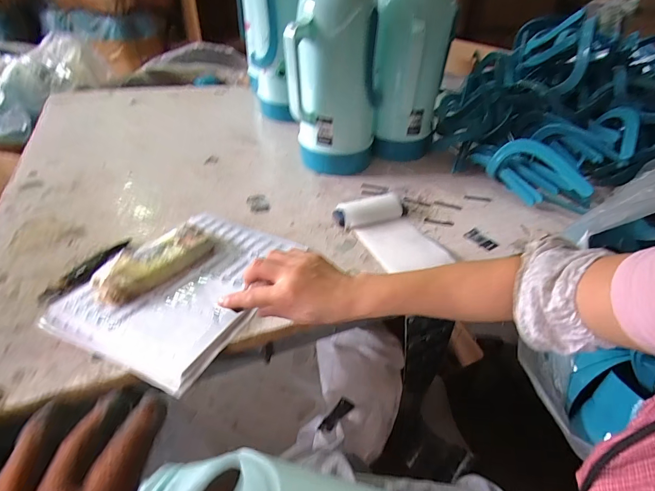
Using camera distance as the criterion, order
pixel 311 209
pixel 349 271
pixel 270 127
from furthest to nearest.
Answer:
pixel 270 127 → pixel 311 209 → pixel 349 271

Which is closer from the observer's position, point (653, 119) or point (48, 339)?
point (48, 339)

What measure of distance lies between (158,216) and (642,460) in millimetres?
680

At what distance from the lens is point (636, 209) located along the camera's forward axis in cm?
48.2

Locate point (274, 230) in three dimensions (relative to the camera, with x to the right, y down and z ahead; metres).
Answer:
(-0.085, -0.025, 0.617)

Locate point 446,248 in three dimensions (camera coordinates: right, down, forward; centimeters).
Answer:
(19.6, 0.5, 56.9)

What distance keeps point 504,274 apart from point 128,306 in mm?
433

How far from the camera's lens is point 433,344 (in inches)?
23.10

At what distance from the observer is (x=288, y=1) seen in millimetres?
861

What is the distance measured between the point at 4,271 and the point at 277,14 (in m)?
0.73

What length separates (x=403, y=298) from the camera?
0.36 meters

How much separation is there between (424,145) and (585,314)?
62.0 cm

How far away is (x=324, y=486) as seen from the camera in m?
0.28

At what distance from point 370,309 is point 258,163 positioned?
0.54m

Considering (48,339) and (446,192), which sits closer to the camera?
(48,339)

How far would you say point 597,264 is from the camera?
29.0 cm

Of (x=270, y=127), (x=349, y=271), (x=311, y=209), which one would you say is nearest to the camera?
(x=349, y=271)

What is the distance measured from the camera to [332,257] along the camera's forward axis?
0.56m

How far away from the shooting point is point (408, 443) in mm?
817

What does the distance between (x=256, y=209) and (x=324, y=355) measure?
11.29 inches

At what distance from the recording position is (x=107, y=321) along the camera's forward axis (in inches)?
17.35

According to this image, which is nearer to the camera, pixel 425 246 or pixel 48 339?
pixel 48 339

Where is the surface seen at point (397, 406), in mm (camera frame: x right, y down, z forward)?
(117, 263, 574)
